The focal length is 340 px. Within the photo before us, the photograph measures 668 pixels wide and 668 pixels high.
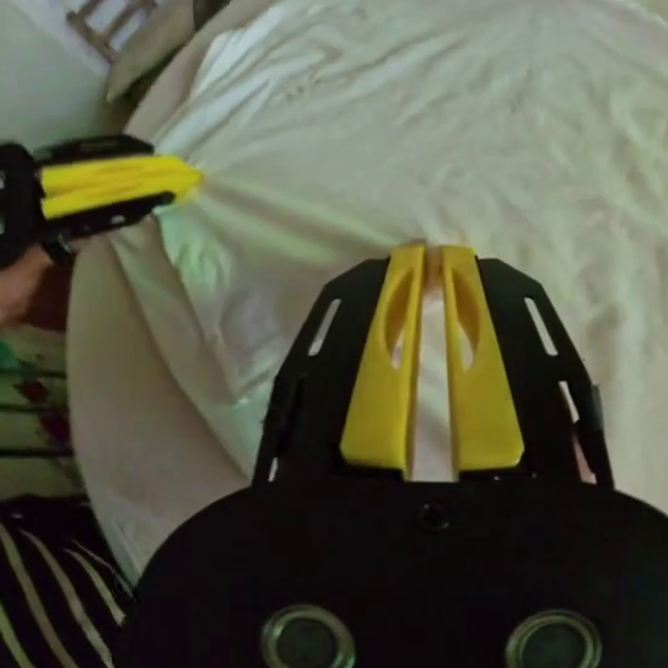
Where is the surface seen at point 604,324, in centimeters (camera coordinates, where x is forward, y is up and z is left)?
(12.8, -0.2, -12.4)

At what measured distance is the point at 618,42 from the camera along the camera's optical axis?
0.116 meters

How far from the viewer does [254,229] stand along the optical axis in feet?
0.711

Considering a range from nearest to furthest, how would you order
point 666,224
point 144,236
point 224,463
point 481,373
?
point 481,373
point 666,224
point 224,463
point 144,236

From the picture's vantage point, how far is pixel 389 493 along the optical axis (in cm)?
5.5

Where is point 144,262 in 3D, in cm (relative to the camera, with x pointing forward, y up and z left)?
(27.0, 5.1, 16.0)

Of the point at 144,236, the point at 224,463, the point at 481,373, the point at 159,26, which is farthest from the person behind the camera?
the point at 159,26

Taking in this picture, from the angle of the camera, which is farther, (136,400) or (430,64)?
(136,400)

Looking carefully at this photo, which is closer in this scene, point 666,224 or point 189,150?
point 666,224

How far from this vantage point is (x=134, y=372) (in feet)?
0.890

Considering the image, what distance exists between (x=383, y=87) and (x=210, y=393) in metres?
0.231

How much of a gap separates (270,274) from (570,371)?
0.174m

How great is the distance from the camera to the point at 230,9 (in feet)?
0.957

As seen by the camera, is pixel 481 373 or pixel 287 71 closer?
pixel 481 373

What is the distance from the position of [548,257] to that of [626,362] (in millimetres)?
66

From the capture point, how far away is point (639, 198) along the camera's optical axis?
0.119 metres

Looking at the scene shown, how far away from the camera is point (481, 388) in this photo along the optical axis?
70 millimetres

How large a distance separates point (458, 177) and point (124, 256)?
0.935 feet

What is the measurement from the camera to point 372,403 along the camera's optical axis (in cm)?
7.4

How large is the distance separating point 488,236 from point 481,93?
3.78 inches

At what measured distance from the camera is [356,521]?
5.3cm

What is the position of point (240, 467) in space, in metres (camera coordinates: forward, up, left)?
(0.216, -0.084, 0.061)

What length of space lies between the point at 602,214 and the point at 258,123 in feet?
0.793
